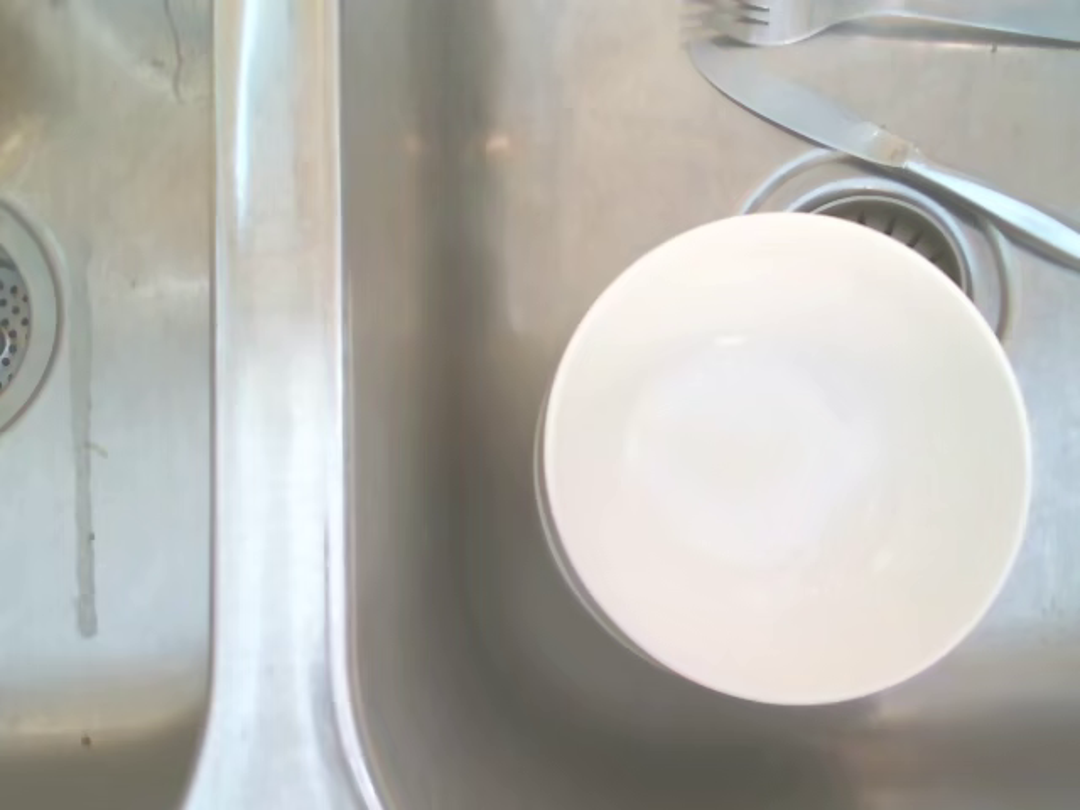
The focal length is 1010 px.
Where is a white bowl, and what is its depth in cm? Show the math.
Position in the image: (785, 458)
Endpoints: (568, 348), (1010, 569)
Size in the image = √((1010 - 568)² + (569 - 348)²) = 494 px
True size ≈ 15.7 cm
Depth = focal length · true size / size in the image = 1010 · 15.7 / 494 = 32.1 cm
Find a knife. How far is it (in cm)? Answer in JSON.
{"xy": [878, 142], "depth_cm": 43.4}
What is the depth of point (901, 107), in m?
0.436
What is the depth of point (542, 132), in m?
0.432
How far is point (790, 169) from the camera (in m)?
0.433
